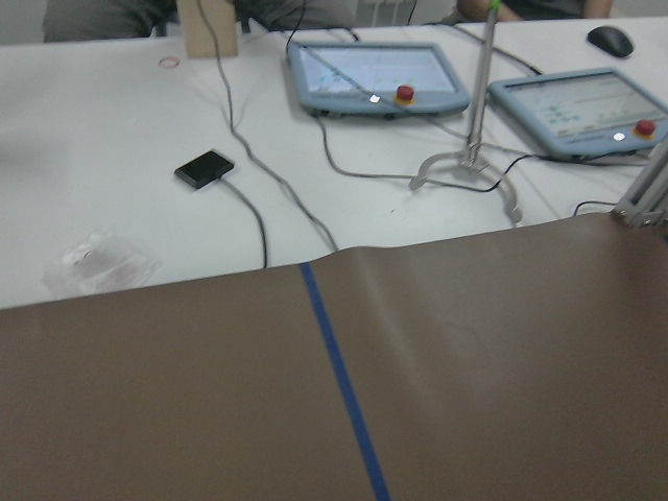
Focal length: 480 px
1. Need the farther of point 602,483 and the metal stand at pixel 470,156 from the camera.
the metal stand at pixel 470,156
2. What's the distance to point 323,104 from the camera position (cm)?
about 73.3 cm
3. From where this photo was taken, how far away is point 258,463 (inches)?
about 13.5 in
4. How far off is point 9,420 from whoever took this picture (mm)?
about 342 mm
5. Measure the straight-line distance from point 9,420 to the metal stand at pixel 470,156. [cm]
about 61.7 cm
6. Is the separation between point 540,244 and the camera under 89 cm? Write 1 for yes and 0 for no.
1
